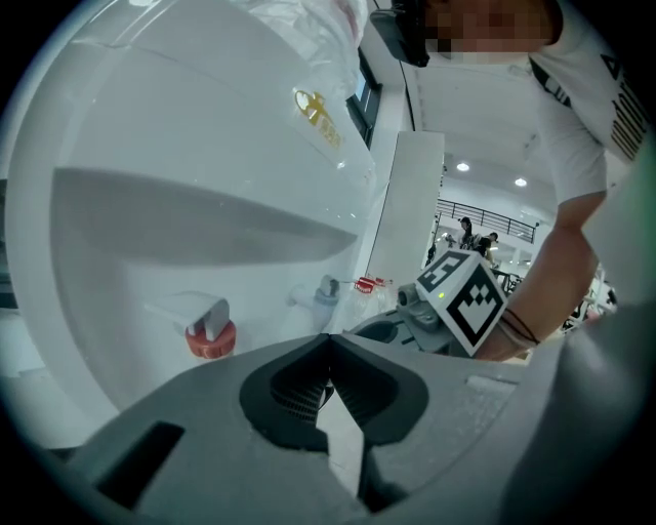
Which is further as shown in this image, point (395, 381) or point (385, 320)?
point (385, 320)

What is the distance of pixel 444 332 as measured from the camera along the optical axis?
102 millimetres

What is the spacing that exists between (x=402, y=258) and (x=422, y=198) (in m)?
0.52

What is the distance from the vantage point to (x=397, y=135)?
113.7cm

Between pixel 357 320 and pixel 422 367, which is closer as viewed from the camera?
pixel 422 367

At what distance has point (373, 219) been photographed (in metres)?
1.27

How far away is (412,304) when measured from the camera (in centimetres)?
14.7

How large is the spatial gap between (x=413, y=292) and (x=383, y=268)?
45.40 inches

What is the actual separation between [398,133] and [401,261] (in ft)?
3.91

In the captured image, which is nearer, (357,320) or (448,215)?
(357,320)

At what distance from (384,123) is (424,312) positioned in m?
1.81

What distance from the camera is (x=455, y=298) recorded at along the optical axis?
9.5 cm

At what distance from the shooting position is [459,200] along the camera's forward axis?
5.41 m

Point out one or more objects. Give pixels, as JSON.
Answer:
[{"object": "red tap", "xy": [211, 333]}]

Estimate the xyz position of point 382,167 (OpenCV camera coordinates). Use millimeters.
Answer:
(490, -818, 1218)

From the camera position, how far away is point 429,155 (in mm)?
1012

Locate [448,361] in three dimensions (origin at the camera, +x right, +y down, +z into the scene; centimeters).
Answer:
(5.1, 4.4, 4.9)

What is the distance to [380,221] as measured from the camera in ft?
4.11
